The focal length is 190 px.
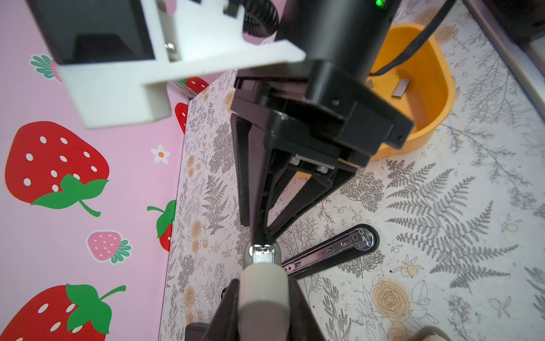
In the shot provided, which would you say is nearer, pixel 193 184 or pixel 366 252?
pixel 366 252

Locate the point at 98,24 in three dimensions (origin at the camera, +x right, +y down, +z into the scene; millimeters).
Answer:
(-53, -46, 60)

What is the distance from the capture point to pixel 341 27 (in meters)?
0.08

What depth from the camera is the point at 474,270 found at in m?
0.20

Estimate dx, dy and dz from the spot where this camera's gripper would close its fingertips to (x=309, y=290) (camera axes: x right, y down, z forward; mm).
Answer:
(70, 110, 200)

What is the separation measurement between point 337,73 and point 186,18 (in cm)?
6.5

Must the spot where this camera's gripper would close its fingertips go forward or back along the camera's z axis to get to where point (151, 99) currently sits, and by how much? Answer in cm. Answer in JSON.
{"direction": "back", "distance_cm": 1.9}

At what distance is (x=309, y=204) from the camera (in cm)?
12.6

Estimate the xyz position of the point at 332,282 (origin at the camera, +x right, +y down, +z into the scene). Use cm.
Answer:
(9.9, 14.2, 27.8)

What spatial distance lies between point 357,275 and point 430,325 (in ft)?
0.27

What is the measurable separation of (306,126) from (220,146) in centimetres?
47.7

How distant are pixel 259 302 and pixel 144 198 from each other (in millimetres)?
608

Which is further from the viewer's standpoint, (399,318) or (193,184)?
(193,184)

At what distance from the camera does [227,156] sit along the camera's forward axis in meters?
0.51

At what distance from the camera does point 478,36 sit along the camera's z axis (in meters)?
0.25

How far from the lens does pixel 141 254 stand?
525 millimetres

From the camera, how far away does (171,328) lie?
45.9 centimetres

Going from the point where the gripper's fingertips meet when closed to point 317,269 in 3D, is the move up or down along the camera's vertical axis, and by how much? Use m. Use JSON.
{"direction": "down", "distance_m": 0.076}

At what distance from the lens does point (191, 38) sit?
7.9cm

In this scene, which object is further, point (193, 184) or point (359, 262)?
point (193, 184)

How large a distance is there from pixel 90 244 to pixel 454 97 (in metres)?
0.69

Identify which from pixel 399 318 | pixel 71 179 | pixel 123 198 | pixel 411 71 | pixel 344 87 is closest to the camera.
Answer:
pixel 344 87

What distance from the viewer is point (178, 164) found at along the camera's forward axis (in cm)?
67.9

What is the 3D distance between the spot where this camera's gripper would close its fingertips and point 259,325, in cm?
2.2

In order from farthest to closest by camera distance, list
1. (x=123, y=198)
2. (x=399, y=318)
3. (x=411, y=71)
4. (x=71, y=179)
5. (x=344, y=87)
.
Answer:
(x=123, y=198)
(x=71, y=179)
(x=411, y=71)
(x=399, y=318)
(x=344, y=87)

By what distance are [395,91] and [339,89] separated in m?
0.30

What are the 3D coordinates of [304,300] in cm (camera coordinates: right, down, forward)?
(1.6, 4.6, 7.6)
